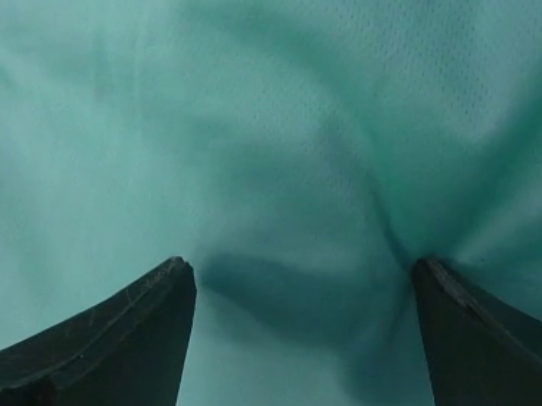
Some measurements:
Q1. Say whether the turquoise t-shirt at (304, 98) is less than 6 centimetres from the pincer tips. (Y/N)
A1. Y

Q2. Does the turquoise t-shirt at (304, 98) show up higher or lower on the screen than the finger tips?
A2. higher

